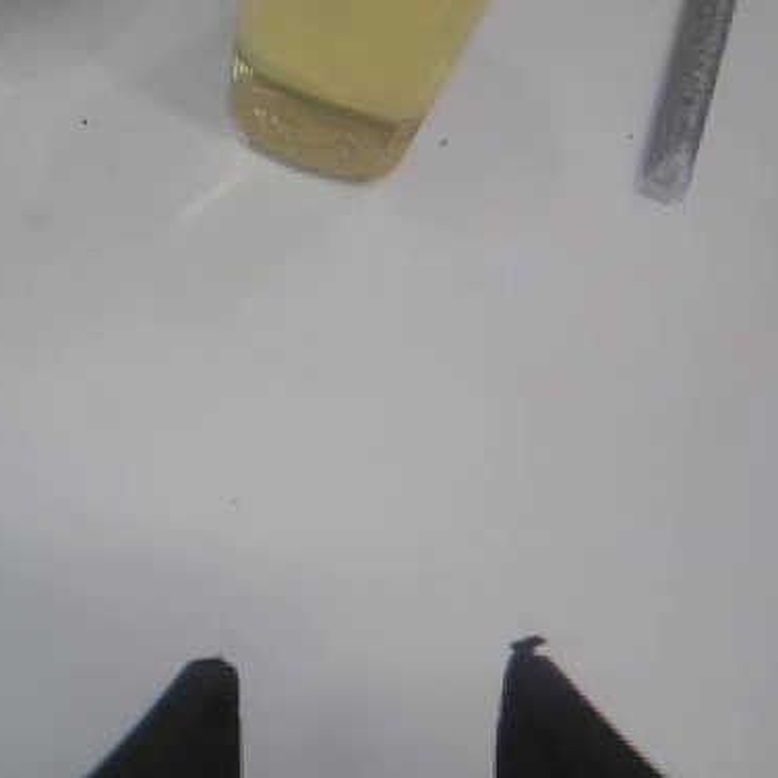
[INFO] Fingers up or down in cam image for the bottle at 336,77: up
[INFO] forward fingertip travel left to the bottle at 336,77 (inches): 8
